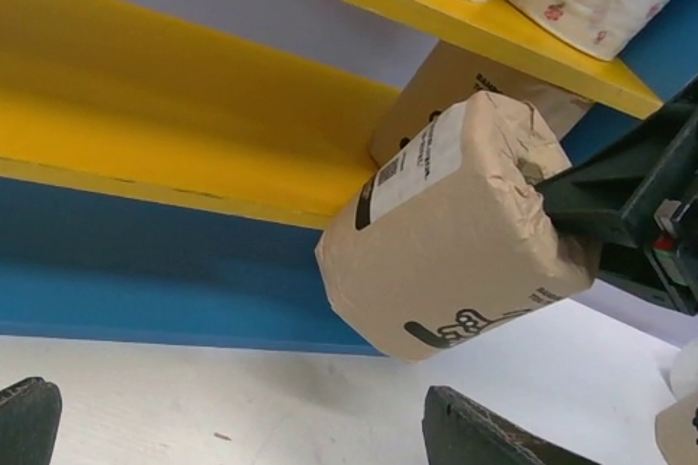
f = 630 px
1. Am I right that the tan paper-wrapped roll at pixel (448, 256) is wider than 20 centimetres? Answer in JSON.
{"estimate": false}
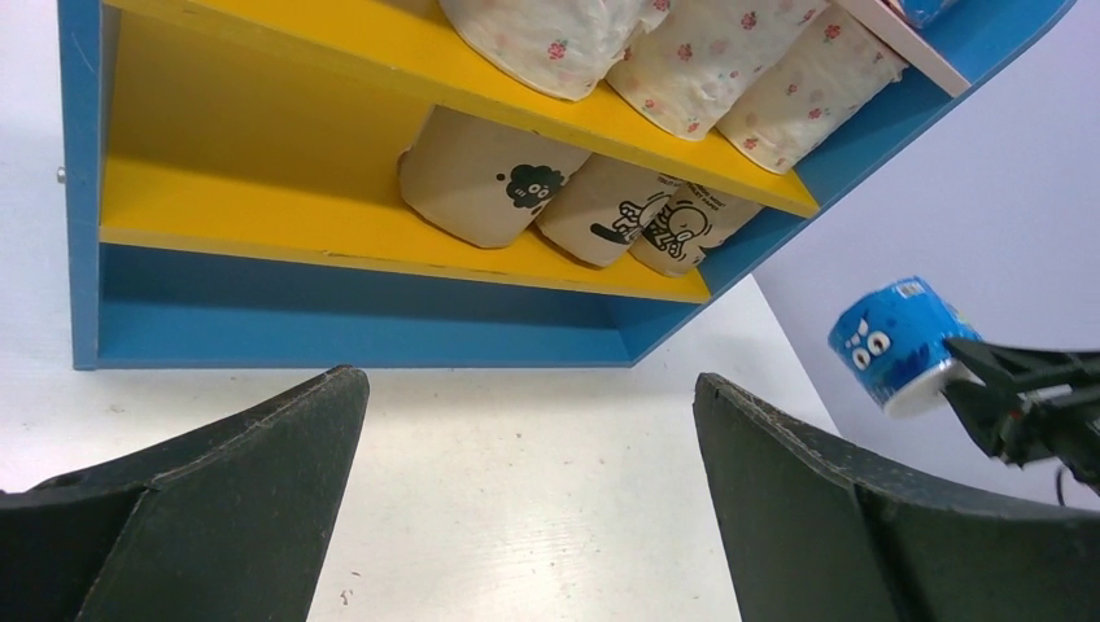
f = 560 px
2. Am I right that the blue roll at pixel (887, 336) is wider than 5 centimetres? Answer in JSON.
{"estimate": true}
